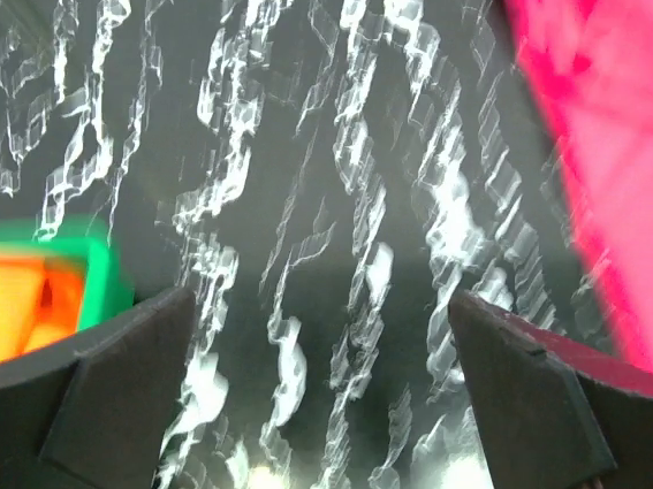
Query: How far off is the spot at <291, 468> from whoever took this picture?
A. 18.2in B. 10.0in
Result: B
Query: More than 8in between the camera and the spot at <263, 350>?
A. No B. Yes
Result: B
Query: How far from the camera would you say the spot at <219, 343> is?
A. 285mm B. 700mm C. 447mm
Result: A
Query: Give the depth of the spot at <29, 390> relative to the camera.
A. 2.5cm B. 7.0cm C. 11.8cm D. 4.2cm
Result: B
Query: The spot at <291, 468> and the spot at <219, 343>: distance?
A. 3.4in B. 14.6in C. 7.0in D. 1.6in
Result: A
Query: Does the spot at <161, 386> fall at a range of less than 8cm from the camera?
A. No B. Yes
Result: A
